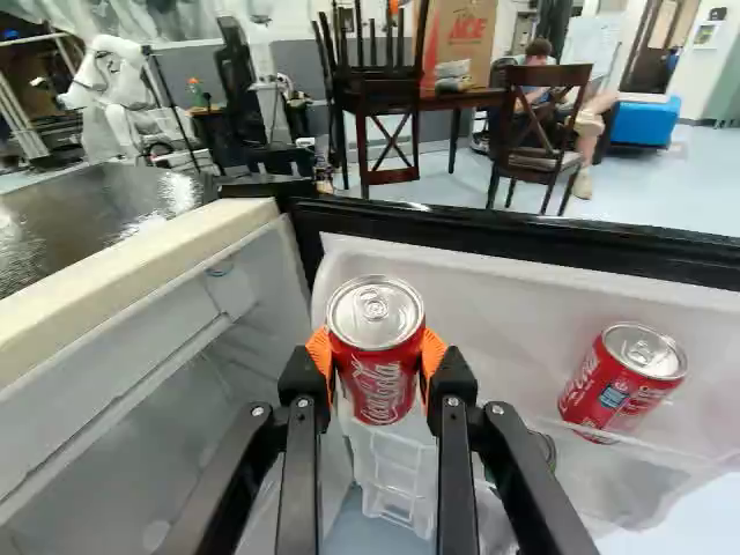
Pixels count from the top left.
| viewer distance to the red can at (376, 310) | 16 cm |
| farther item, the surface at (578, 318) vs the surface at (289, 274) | the surface at (289, 274) |
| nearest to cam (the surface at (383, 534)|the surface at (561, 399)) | the surface at (561, 399) |
